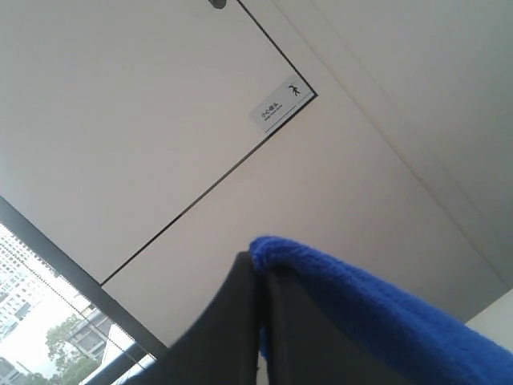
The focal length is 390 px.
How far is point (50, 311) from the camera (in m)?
1.09
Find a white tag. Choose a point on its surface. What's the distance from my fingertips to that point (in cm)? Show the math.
Where the fingertips would meet: at (260, 279), depth ≈ 12.0 cm
White tag: at (292, 94), depth ≈ 92.2 cm
Ahead = object depth - fingertip depth = 92.2 - 12.0 = 80.2 cm
Right of the fingertips ≈ 8.7 cm
Down from the fingertips ≈ -21.9 cm
Total distance = √(ahead² + right² + down²) = √(80.2² + 8.7² + (-21.9)²) = 83.6 cm
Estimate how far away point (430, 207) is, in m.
1.00
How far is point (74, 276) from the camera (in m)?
1.01
